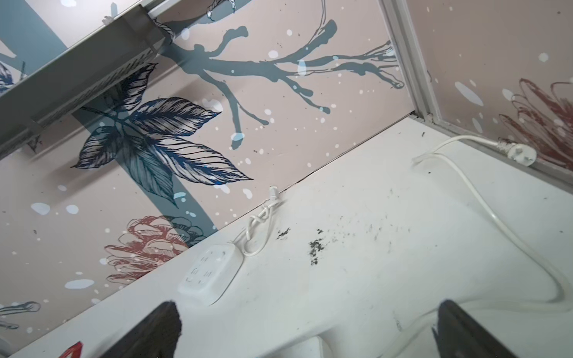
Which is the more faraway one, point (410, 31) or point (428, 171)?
point (410, 31)

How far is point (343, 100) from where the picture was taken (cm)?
57.8

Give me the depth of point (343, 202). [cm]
45.0

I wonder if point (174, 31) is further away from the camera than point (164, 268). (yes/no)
No.

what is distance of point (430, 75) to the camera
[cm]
51.2

